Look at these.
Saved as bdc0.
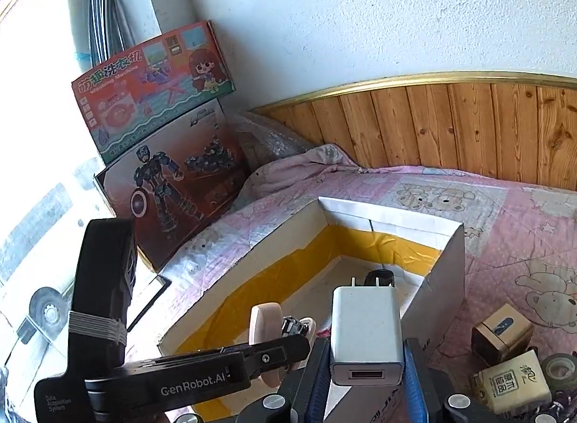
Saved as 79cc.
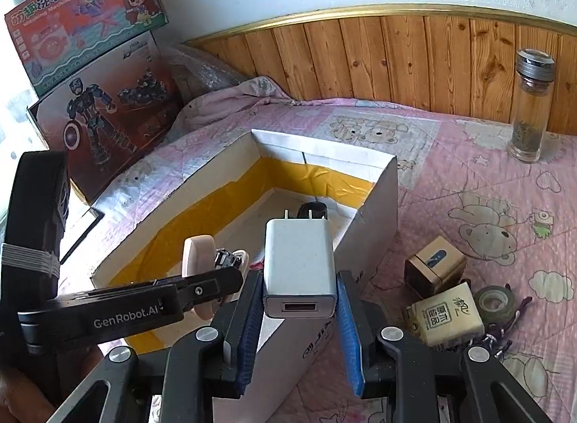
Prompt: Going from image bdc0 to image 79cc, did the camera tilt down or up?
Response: down

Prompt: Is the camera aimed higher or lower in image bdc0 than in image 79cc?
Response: higher

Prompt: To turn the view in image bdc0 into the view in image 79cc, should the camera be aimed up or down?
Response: down

